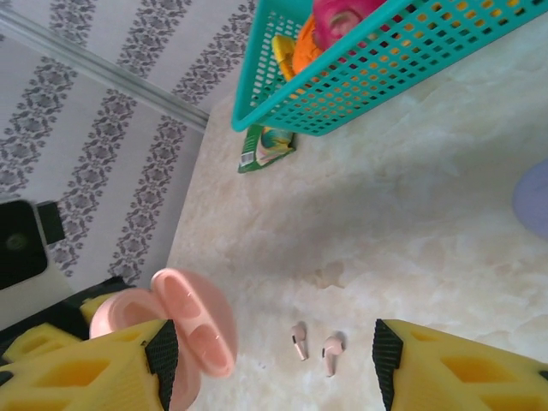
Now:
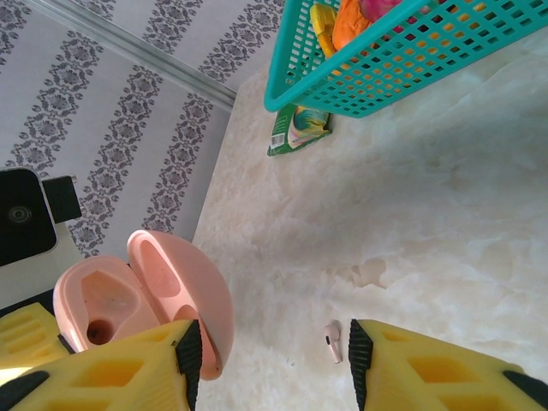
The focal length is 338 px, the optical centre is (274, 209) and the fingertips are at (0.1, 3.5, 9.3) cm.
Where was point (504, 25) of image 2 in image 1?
[429, 57]
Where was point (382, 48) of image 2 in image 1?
[330, 75]
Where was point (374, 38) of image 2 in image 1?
[323, 67]
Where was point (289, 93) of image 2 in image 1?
[253, 115]
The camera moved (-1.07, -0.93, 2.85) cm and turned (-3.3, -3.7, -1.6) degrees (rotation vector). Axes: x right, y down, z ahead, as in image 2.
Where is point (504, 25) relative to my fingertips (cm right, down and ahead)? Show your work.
In image 1: (429, 57)
Lens distortion: small
With the camera's turn undone = (429, 57) rotated by (3.3, 3.7, 1.6) degrees = (466, 32)
Shift in x = 466 - 504 = -38 px
Pixels from centre = 466 - 274 = 192 px
Depth = (focal length * move right - pixels from centre * move ahead) / shift = (338 * (-1.07) - 192 * 2.85) / (-38) = (-361.66 - 547.2) / (-38) = -908.86 / (-38) = 23.9 cm
Right of the camera ~ 16.5 cm
Down from the camera ~ -13.2 cm
From the fingertips = (right, down, depth) - fingertips = (16.5, -13.2, 23.9) - (0.1, 3.5, 9.3) = (16.4, -16.7, 14.6) cm
Between the fingers? no
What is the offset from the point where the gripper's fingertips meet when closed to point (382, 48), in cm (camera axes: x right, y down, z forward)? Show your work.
In image 1: (330, 75)
Lens distortion: small
With the camera's turn undone = (330, 75) rotated by (3.3, 3.7, 1.6) degrees = (359, 52)
Shift in x = 359 - 382 = -23 px
Pixels from centre = 359 - 274 = 85 px
Depth = (focal length * move right - pixels from centre * move ahead) / shift = (338 * (-1.07) - 85 * 2.85) / (-23) = (-361.66 - 242.25) / (-23) = -603.91 / (-23) = 26.3 cm
Right of the camera = (x - centre x) * depth / focal length = (382 - 274) * 26.3 / 338 = 8.4 cm
Down from the camera = (y - centre y) * depth / focal length = (48 - 209) * 26.3 / 338 = -12.5 cm
From the fingertips = (right, down, depth) - fingertips = (8.4, -12.5, 26.3) - (0.1, 3.5, 9.3) = (8.3, -16.0, 17.0) cm
Between the fingers? no
